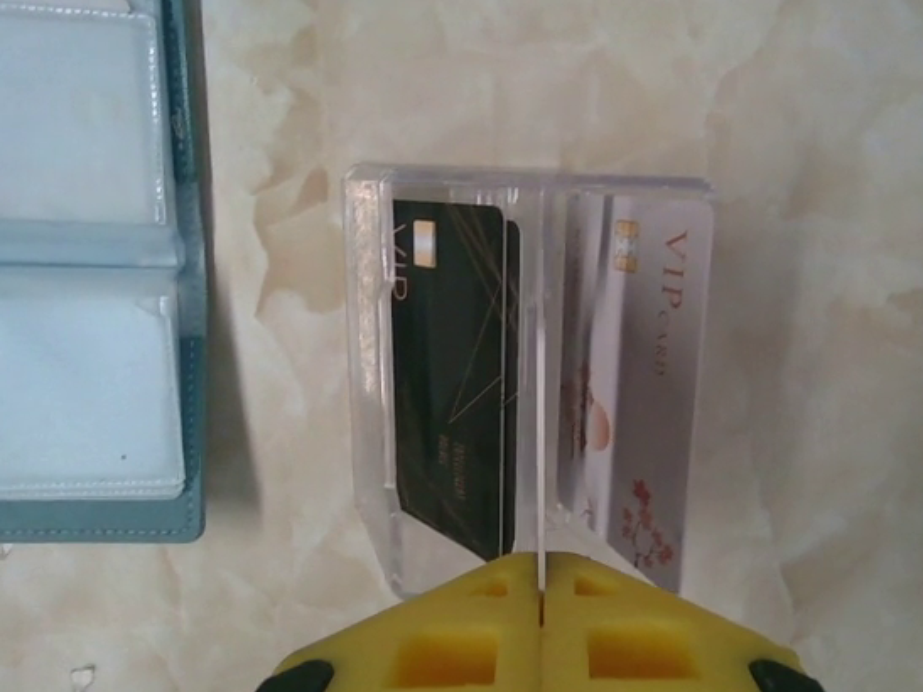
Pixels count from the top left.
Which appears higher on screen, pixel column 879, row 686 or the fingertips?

the fingertips

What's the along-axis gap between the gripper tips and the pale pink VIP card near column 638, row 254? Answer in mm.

67mm

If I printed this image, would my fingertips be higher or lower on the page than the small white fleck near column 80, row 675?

higher

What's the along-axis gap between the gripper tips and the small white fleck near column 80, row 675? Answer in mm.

76mm

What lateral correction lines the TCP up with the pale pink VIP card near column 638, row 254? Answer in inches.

right 0.8in

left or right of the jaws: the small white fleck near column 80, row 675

left

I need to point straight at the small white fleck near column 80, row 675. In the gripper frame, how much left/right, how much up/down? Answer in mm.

left 149mm / down 118mm

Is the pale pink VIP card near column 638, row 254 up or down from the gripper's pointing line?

up

